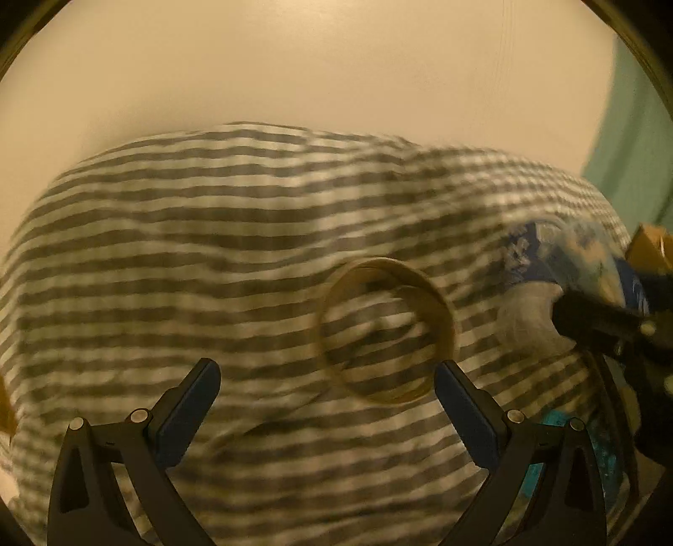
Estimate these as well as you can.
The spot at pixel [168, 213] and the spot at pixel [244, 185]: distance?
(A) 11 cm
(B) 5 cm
(B) 5 cm

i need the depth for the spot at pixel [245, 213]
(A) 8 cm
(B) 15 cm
(B) 15 cm

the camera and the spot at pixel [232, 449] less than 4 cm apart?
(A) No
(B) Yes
(A) No

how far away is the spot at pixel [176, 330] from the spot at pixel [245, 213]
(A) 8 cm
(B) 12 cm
(A) 8 cm

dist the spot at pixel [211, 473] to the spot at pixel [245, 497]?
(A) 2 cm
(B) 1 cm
(A) 2 cm

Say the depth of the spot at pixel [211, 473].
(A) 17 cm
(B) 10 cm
(B) 10 cm

